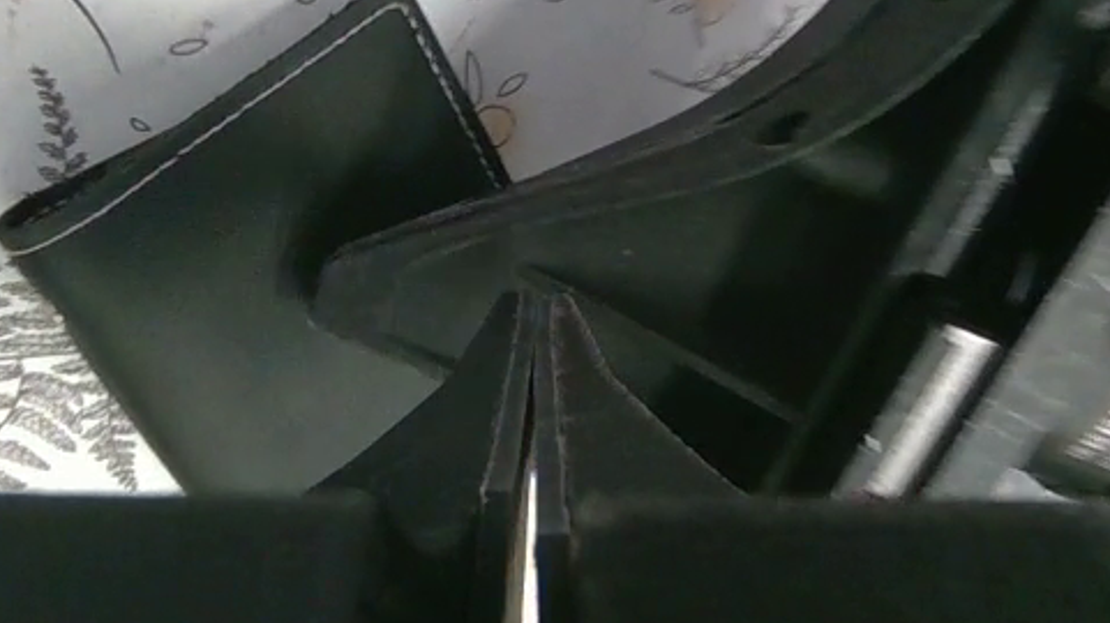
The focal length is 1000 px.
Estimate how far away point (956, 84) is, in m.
0.144
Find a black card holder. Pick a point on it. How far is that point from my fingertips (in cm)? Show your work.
Where the fingertips would meet: pixel (537, 309), depth ≈ 14.9 cm
Black card holder: pixel (176, 243), depth ≈ 15.5 cm
Ahead = object depth - fingertip depth = 15.5 - 14.9 = 0.6 cm
Right of the fingertips ≈ -5.7 cm
Down from the fingertips ≈ -0.9 cm
Straight-line distance = √(ahead² + right² + down²) = √(0.6² + (-5.7)² + (-0.9)²) = 5.8 cm
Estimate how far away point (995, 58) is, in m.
0.139
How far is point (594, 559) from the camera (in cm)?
3.9
